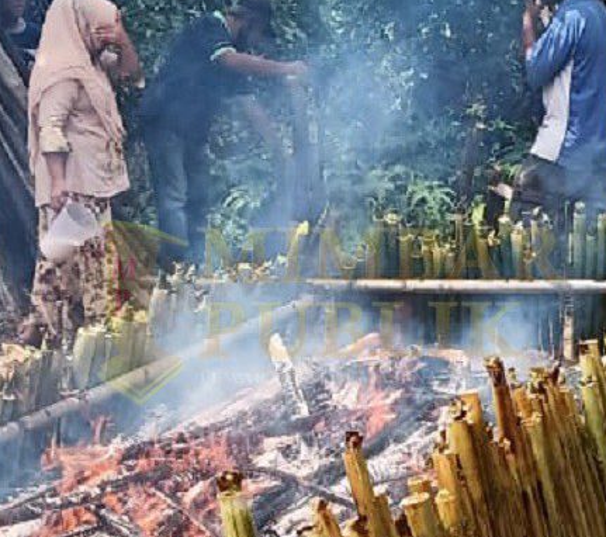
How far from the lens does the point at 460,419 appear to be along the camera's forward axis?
3945 mm

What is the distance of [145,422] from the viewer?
6031mm

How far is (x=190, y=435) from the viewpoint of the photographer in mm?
5762

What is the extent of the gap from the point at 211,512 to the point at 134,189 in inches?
279

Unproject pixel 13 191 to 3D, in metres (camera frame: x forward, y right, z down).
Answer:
(10.44, -2.14, -0.57)

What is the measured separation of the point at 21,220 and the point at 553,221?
13.4ft

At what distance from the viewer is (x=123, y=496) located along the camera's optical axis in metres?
4.92

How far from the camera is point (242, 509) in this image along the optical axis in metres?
3.10

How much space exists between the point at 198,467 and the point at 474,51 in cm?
713

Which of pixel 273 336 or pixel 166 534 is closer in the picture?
pixel 166 534

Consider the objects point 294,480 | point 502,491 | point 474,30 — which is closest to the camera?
point 502,491

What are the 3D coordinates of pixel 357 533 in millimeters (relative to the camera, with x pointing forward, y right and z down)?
(3388, 133, 643)

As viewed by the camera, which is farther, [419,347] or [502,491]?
[419,347]

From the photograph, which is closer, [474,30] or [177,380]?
[177,380]

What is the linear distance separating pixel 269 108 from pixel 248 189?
2.31 ft

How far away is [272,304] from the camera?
23.6ft

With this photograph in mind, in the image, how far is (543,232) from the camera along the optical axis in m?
7.33

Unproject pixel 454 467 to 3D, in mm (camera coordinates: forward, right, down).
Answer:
(3868, 420, 550)

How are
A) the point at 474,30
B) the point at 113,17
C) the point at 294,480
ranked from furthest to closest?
the point at 474,30 → the point at 113,17 → the point at 294,480

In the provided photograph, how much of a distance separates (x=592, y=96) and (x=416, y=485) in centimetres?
521

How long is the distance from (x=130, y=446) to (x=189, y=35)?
14.9 ft

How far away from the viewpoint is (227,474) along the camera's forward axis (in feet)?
10.6

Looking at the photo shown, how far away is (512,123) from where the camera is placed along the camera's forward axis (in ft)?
40.1
